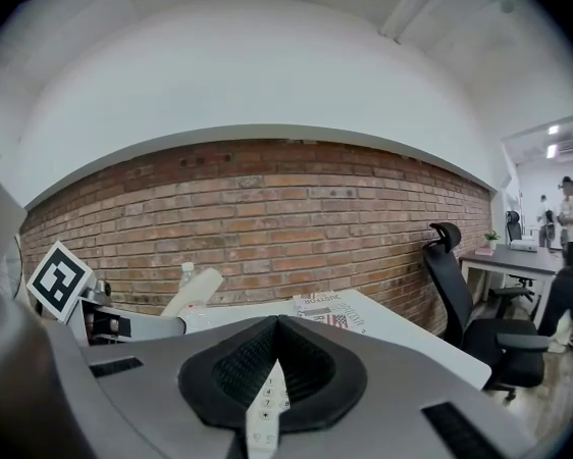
Checking: how far is the spot at pixel (345, 234) from my camera right now? (in mm) Just the number.
678
Checking: how far is the spot at pixel (373, 113) from my camera right now? (in mm) Just the number.
578
Checking: how far is the spot at pixel (383, 346) from my camera right now? (in mm) Just the number.
60
Checking: how far is the spot at pixel (399, 342) from my camera right now? (in mm) Just the number.
284
Checking: how far is the spot at pixel (251, 160) from my camera right now? (in mm) Just the number.
615
Checking: how far is the spot at pixel (355, 176) from my camera right now? (in mm) Just the number.
698
